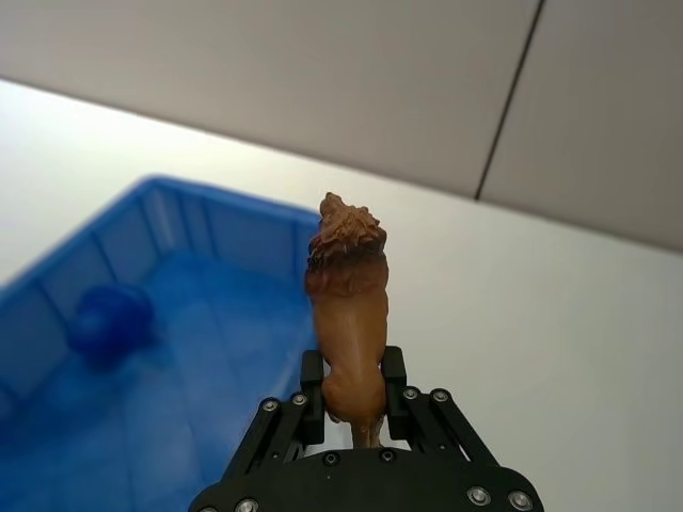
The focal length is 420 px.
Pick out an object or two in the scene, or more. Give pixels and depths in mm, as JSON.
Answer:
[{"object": "blue box", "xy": [219, 198], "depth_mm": 309}, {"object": "brown lion doll", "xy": [347, 286], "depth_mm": 161}]

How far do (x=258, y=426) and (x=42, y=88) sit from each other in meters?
0.660

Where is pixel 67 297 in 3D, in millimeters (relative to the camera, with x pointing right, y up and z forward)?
(-176, -26, 270)

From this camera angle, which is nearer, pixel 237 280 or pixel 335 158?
pixel 237 280

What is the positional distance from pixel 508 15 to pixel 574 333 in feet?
0.870

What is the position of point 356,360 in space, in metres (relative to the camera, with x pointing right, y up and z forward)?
(0.006, -0.038, 0.156)

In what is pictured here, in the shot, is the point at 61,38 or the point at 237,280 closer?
the point at 237,280

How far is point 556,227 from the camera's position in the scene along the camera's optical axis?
423 mm

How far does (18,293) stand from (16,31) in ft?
1.622

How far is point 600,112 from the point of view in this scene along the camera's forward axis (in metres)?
0.363

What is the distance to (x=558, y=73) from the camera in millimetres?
356

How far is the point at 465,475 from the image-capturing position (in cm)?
10.4

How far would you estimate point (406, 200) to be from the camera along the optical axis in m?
0.445

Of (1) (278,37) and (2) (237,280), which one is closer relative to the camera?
(2) (237,280)

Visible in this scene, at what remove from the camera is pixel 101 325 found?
0.854 ft

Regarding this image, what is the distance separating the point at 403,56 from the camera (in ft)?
1.291

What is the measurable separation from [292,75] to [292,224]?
22.3 cm

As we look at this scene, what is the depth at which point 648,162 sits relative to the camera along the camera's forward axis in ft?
1.224
